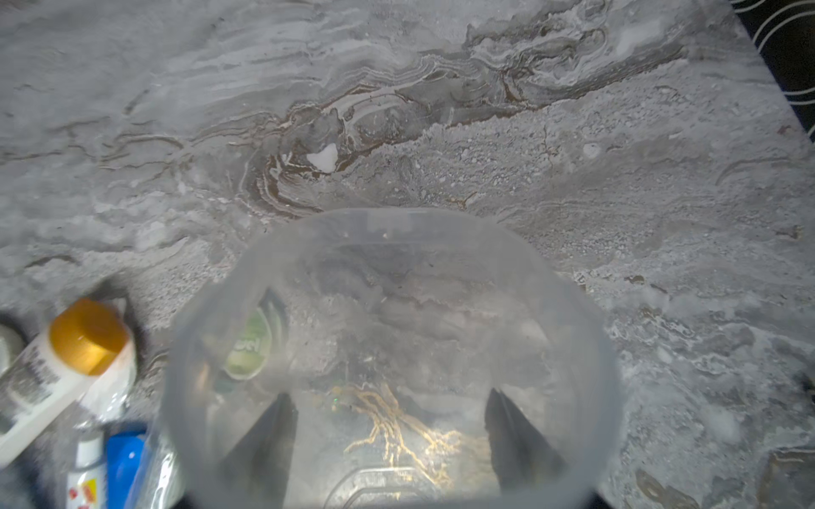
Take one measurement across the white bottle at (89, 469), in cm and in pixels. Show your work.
Actual span ≈ 2.2 cm
Edge pixels: (71, 469), (106, 469)
Apparent span = 106 - 71 = 35 px
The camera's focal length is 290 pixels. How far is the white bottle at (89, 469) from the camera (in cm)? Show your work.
Depth = focal length * actual span / apparent span = 290 * 2.2 / 35 = 18.2 cm
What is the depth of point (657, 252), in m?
0.18
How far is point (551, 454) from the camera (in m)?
0.07
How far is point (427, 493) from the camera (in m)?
0.17
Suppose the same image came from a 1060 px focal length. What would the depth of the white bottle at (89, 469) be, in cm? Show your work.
Depth = focal length * actual span / apparent span = 1060 * 2.2 / 35 = 66.6 cm
